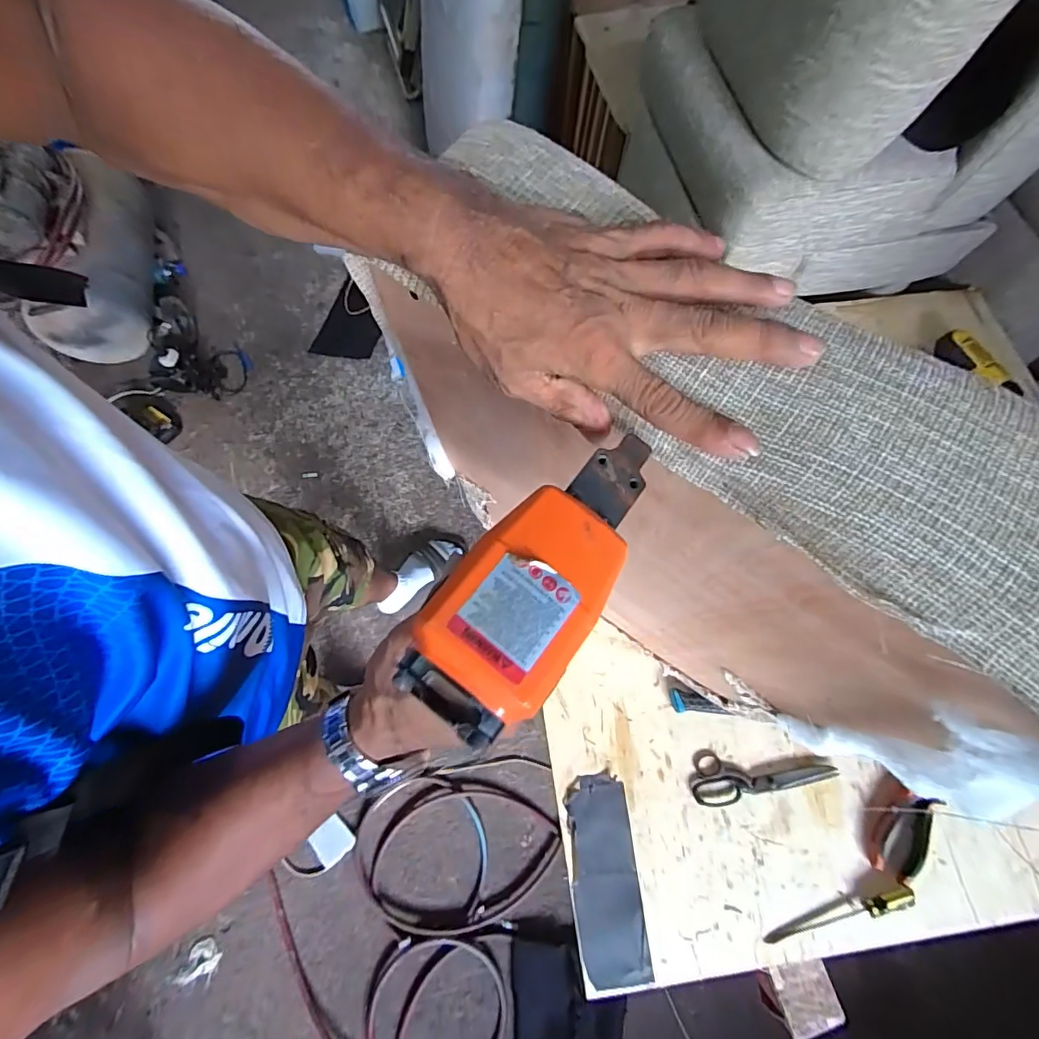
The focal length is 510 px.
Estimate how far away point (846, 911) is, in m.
0.618
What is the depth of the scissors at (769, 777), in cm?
68.4
